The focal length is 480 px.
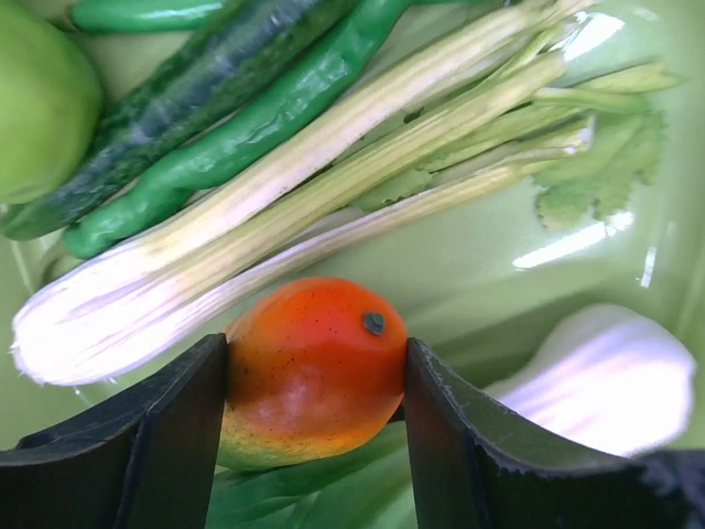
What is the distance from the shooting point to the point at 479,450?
6.9 centimetres

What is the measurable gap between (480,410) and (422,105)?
127 mm

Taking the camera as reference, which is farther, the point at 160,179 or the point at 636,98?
the point at 160,179

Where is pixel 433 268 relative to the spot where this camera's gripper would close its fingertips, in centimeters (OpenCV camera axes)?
(4.9, -2.3, 7.7)

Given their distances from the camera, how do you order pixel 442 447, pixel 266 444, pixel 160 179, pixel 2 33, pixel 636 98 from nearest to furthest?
pixel 442 447
pixel 266 444
pixel 2 33
pixel 636 98
pixel 160 179

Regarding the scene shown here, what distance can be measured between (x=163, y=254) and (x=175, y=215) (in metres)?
0.019

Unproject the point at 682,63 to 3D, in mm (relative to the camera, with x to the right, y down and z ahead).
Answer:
(118, -72, 172)

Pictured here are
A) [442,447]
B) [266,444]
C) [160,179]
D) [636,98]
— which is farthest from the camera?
[160,179]

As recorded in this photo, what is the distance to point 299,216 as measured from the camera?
7.92 inches

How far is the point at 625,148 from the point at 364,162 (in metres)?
0.102

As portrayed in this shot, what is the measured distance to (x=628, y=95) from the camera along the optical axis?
0.585 feet

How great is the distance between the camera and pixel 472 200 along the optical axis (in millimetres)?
209

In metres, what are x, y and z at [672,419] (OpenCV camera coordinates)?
(0.118, 0.057, 0.177)

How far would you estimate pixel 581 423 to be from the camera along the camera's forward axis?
0.592ft

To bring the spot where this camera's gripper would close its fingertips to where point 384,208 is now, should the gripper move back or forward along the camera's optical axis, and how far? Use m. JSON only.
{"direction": "forward", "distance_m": 0.052}

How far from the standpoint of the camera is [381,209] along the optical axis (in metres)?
0.201

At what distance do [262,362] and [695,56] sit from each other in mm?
179

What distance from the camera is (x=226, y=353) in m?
0.135

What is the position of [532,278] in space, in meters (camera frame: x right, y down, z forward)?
(0.082, 0.006, 0.219)

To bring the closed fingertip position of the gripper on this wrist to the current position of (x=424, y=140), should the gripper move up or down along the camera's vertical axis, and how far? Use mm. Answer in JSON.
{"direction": "up", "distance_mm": 72}

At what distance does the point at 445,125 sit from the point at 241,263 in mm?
105

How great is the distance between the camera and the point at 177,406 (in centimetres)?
9.2

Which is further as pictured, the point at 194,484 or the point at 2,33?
the point at 2,33

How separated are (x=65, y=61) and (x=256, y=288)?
118mm

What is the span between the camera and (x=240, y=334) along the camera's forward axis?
13.8 cm

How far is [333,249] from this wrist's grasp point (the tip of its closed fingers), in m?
0.074

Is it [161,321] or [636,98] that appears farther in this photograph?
[161,321]
